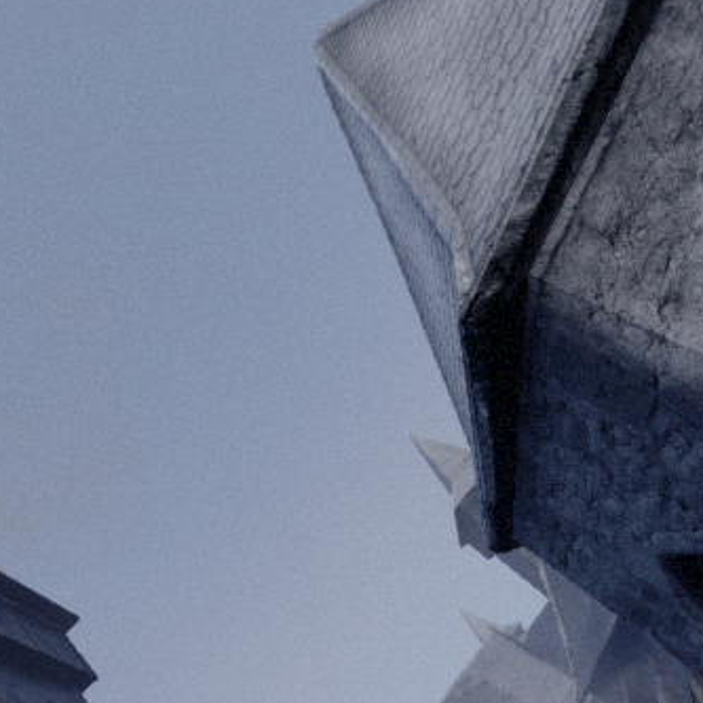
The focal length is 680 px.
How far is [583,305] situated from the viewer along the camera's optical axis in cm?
289

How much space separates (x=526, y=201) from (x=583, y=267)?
0.38 meters

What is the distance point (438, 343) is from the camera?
5596mm

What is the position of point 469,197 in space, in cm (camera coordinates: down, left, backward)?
(-87, -69, -376)

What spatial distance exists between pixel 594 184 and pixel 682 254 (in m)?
0.50

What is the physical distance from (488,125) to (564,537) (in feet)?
8.74

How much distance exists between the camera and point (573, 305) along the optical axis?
115 inches

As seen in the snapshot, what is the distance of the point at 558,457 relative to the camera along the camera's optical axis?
3.80 meters

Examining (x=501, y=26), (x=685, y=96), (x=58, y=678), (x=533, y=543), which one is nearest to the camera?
(x=685, y=96)

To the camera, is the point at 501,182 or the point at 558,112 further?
the point at 501,182

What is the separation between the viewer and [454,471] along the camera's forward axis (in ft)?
102

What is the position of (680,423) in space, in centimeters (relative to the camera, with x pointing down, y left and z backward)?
(32, -149, -289)

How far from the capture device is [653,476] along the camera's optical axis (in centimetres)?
326

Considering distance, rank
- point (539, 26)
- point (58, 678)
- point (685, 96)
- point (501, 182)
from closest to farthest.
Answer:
point (685, 96)
point (501, 182)
point (539, 26)
point (58, 678)

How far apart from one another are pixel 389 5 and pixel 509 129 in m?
3.07

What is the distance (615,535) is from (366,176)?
4239 millimetres

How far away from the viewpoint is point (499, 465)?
4.19 m

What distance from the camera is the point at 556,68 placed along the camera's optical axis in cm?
315

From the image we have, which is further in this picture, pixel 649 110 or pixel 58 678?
pixel 58 678

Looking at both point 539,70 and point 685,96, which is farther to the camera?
point 539,70

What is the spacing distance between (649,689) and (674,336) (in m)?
20.8

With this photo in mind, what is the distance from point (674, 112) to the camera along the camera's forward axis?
2.68 meters

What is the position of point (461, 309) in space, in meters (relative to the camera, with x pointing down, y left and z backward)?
(-0.20, -0.53, -3.09)
